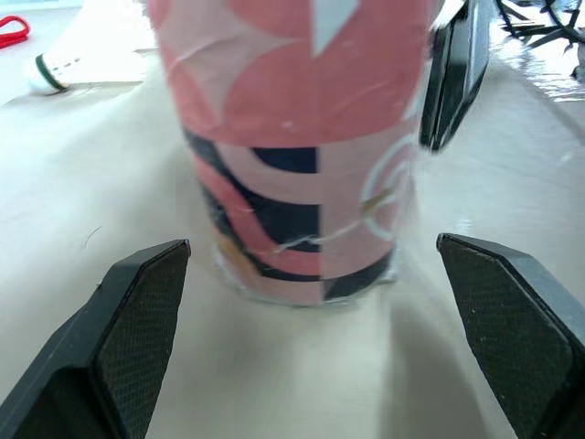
Input: Tell me the distance between the camera and point (44,82). Report lengths in meters. Number only.
Output: 0.241
Input: i need the depth for point (414,424)
Report lengths in meters. Number only.
Output: 0.079
Input: Determine the distance from point (420,179) to point (125,104). Report lengths in meters. Number only.
Output: 0.188
Input: Work out how much farther point (125,104) lies from the camera than point (72,243) does. Report lengths in meters. Number only.
Output: 0.095
Input: In terms of distance to the camera, which is greater: point (287,107) or point (419,219)?
Output: point (419,219)
Input: What depth would a depth sensor at the camera report for point (420,179)? Report lengths in meters. Number only.
Output: 0.147
Input: Quick check: how far is point (419,219) from point (414,424)? Report lengths in meters. Number only.
Output: 0.070
